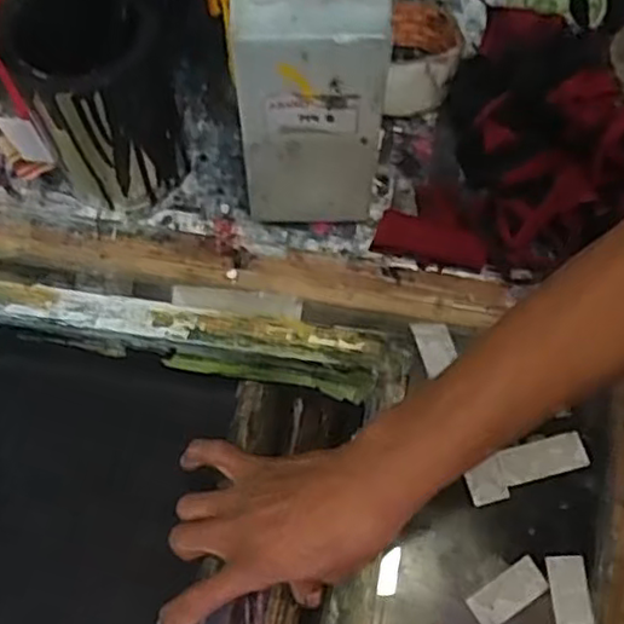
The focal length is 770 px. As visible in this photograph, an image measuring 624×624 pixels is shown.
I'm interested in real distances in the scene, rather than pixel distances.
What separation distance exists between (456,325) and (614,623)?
0.785 ft

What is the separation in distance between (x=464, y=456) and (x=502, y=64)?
14.45 inches

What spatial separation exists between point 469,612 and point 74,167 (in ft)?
1.426

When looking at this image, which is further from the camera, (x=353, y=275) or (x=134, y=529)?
(x=353, y=275)

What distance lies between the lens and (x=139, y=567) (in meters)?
0.513

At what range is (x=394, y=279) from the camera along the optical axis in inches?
23.94

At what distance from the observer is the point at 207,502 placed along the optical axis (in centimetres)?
45.3

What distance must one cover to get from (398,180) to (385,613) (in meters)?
0.337

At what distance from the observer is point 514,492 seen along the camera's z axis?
548 millimetres

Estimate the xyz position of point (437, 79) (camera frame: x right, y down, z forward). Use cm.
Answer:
(9.9, -18.1, 64.2)

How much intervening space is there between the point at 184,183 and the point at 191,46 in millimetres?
120

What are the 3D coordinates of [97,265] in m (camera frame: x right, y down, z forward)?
(-0.169, -0.034, 0.612)

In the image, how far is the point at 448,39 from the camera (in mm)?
658

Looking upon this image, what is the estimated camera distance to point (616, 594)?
0.512 meters

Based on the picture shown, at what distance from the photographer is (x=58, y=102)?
521mm

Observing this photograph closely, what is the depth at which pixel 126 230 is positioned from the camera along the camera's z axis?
2.049 ft

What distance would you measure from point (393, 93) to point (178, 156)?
0.180 meters

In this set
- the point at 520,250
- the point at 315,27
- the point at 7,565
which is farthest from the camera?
the point at 520,250

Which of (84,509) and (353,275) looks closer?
(84,509)

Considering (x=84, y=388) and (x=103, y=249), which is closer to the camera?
(x=84, y=388)

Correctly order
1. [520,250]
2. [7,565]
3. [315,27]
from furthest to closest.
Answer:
[520,250], [7,565], [315,27]

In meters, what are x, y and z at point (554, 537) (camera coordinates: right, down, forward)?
(0.171, 0.160, 0.533)

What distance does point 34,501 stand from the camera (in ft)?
1.729
